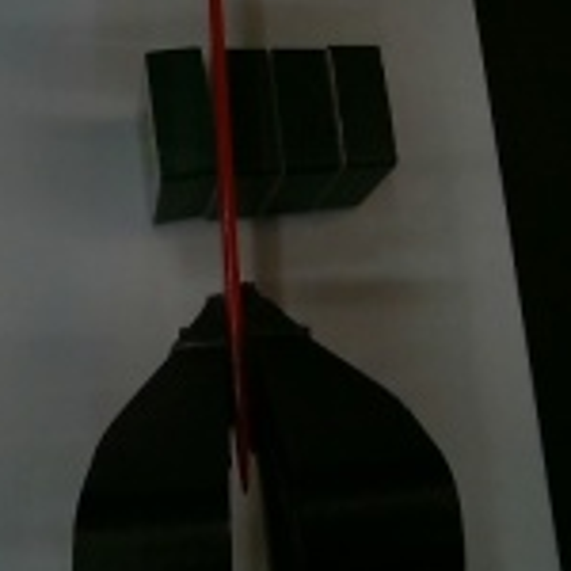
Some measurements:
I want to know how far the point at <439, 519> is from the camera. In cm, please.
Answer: Its depth is about 7.7 cm.
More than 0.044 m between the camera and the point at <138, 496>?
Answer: Yes
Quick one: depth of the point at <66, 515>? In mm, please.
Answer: Around 189 mm.
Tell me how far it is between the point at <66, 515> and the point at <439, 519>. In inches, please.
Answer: About 5.9 in apart.
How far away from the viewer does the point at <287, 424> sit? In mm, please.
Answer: Close to 91 mm.
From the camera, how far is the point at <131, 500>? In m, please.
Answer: That's 0.075 m.
